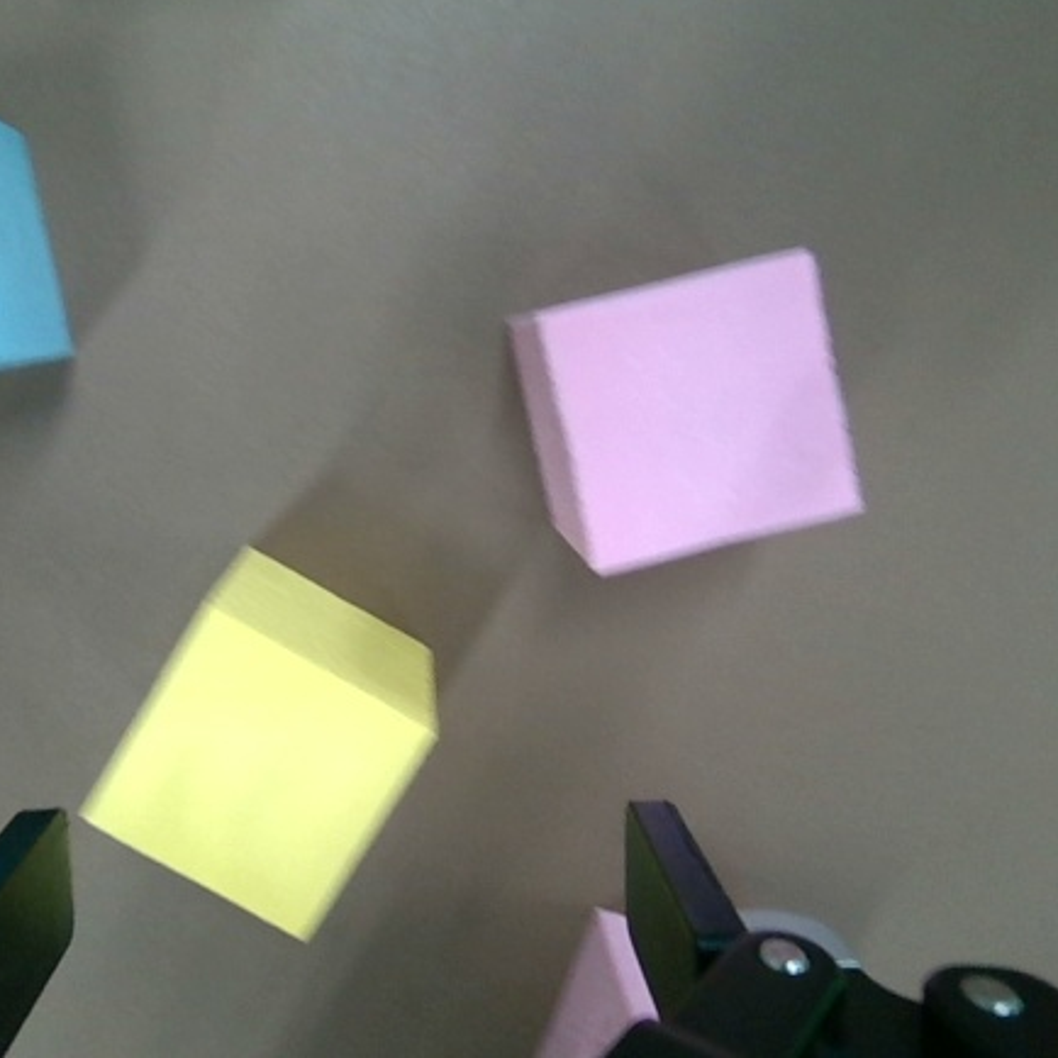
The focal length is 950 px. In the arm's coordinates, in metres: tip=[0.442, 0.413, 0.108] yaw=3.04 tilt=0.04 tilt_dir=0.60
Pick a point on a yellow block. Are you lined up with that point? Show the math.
Yellow block: at (284, 730)
Spot straight below the gripper: (368, 709)
Offset right in the image ~ -0.019 m
Offset up in the image ~ -0.004 m
Image right, in the arm's axes = (cos(yaw), sin(yaw)) = (cos(3.04), sin(3.04)) = (-0.995, 0.101)
Image up, in the arm's axes = (-sin(yaw), cos(yaw)) = (-0.101, -0.995)
Move = offset right * image right + offset up * image up = -0.019 * (-0.995, 0.101) + (-0.004) * (-0.101, -0.995) = (0.019, 0.002) m
Target = tip + move = (0.442, 0.413) + (0.019, 0.002) = (0.461, 0.415) m
Distance to move = sqrt(0.019**2 + 0.002**2) = 0.019 m
Lined up (within 0.02 m)? 0.019 < 0.02, so yes
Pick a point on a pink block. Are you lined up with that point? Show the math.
Pink block: at (683, 398)
Spot straight below the gripper: (368, 709)
Offset right in the image ~ 0.070 m
Offset up in the image ~ 0.069 m
Image right, in the arm's axes = (cos(yaw), sin(yaw)) = (cos(3.04), sin(3.04)) = (-0.995, 0.101)
Image up, in the arm's axes = (-sin(yaw), cos(yaw)) = (-0.101, -0.995)
Move = offset right * image right + offset up * image up = 0.070 * (-0.995, 0.101) + 0.069 * (-0.101, -0.995) = (-0.077, -0.062) m
Target = tip + move = (0.442, 0.413) + (-0.077, -0.062) = (0.365, 0.351) m
Distance to move = sqrt((-0.077)**2 + (-0.062)**2) = 0.099 m
Lined up (within 0.02 m)? 0.099 >= 0.02, so no
